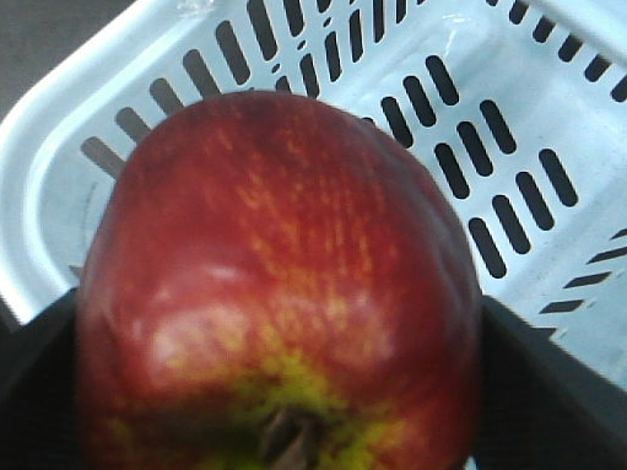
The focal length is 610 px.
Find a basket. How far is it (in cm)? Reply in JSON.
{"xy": [524, 84], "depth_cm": 33.6}
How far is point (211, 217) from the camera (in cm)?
8.6
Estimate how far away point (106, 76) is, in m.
0.212
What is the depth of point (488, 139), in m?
0.330
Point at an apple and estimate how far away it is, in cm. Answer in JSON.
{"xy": [279, 302], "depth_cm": 8.0}
